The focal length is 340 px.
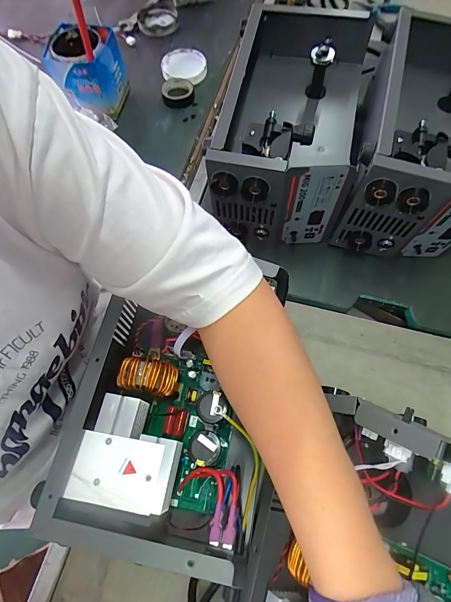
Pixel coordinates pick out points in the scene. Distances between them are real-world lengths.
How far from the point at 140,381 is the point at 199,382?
7.2cm

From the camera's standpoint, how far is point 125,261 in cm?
23.4

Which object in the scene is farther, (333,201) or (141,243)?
(333,201)

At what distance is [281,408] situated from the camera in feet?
0.743

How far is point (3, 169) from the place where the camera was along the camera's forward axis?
0.619 feet

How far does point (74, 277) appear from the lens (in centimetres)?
28.4

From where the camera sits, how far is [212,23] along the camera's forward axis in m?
0.725

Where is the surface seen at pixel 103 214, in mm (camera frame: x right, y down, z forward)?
(-77, -55, 218)

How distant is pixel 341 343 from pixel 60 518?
0.366 m

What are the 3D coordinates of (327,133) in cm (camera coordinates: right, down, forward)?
(16.3, -26.7, 55.0)

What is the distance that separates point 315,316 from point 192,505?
279 mm

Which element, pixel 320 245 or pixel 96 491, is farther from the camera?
pixel 320 245

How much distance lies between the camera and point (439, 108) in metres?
0.485

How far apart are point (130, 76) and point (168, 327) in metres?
0.539

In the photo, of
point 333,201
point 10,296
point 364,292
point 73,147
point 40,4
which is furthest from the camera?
point 40,4

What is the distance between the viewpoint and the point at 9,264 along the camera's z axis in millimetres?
224

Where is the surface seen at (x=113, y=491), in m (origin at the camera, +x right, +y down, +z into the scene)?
(-0.090, 0.152, 0.268)

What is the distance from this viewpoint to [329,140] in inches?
22.11

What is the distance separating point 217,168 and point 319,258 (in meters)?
0.201

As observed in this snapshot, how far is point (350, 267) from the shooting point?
1.622ft

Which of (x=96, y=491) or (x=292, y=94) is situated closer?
(x=96, y=491)

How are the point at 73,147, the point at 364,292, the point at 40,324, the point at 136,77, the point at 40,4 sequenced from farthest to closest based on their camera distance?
1. the point at 40,4
2. the point at 136,77
3. the point at 364,292
4. the point at 40,324
5. the point at 73,147

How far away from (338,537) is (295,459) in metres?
0.048
